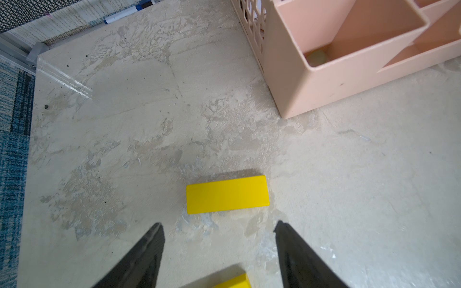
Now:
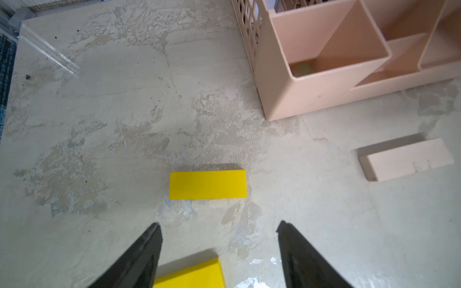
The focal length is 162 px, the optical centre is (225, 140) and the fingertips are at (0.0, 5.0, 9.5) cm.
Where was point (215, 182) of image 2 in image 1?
[234, 191]
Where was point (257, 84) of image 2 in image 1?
[268, 81]
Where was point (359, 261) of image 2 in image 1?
[412, 270]
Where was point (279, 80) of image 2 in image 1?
[295, 72]
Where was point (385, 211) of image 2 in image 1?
[437, 207]
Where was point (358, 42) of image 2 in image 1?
[383, 15]
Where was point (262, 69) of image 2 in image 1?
[271, 64]
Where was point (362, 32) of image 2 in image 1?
[387, 4]
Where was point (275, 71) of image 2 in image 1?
[288, 64]
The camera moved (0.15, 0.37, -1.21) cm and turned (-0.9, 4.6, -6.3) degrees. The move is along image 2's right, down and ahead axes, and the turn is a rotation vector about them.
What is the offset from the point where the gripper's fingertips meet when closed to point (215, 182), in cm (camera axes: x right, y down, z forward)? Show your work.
Match in image 1: (234, 191)
Lens distortion: small
With the camera's turn undone = (234, 191) rotated by (0.9, -4.6, 6.3) degrees = (216, 188)
Parallax in y = 188 − 182 = 6 px, too small to triangulate
Estimated depth ≈ 18.8 cm
Right of the camera ≈ -1.1 cm
Down from the camera ≈ 4.5 cm
Offset = (right, down, depth) − fingertips = (-1.1, 4.5, 18.8) − (0.0, 5.0, 9.5) = (-1.1, -0.5, 9.3) cm
If I closed now, would that point be between the fingertips? no
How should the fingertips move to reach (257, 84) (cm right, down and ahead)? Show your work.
Match in image 1: (268, 81)
Lens distortion: small
With the camera's turn undone = (268, 81) rotated by (0.9, -4.6, 6.3) degrees = (261, 84)
Parallax in x = 261 − 257 = 4 px, too small to triangulate
Estimated depth ≈ 22.1 cm
Right of the camera ≈ 4.5 cm
Down from the camera ≈ -7.2 cm
Offset = (right, down, depth) − fingertips = (4.5, -7.2, 22.1) − (0.0, 5.0, 9.5) = (4.5, -12.2, 12.6) cm
If I closed now, would that point be between the fingertips? no
